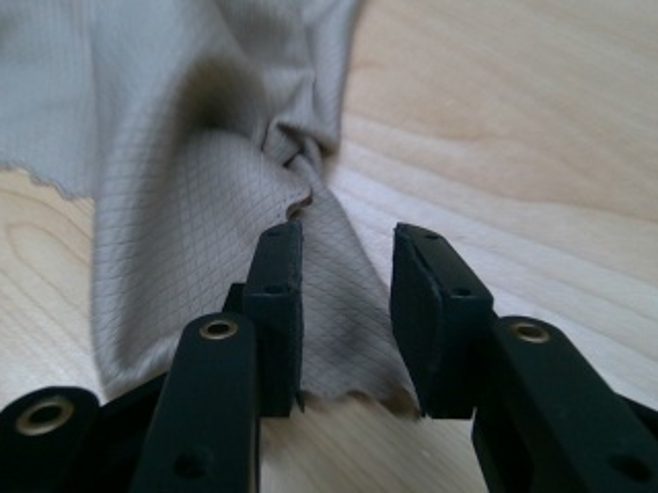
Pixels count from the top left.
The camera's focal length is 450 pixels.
Relative to the camera, the cloth located at (x=186, y=255) sits at a depth of 11.9 cm.
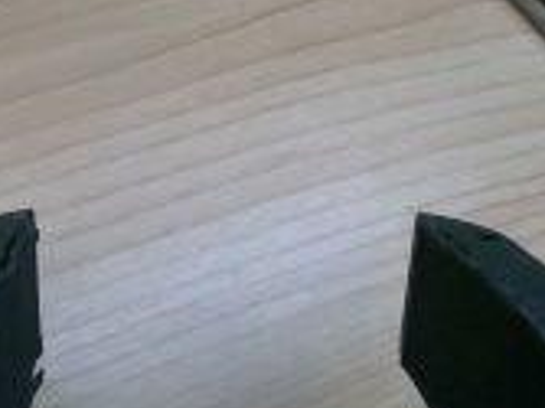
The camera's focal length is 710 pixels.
Relative to the camera, the spot at pixel (x=422, y=334) sits at a depth of 9.5 cm.
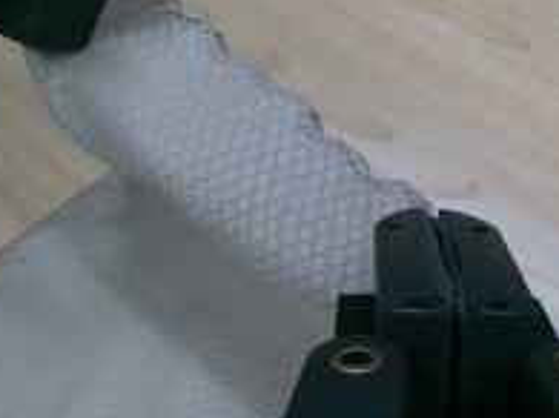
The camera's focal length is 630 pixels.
Relative to the camera, the cloth located at (x=204, y=158) sits at a depth of 12.0 cm.
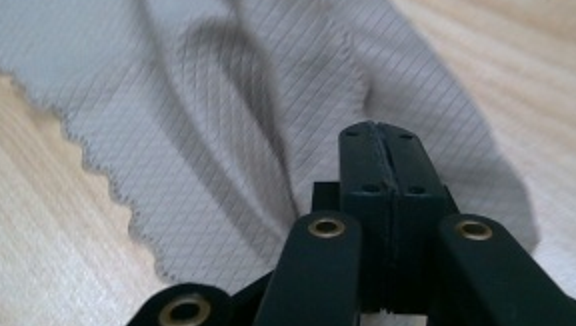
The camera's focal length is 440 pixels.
Relative to the camera, the spot at pixel (x=469, y=25) sits at a depth of 14.2 cm.
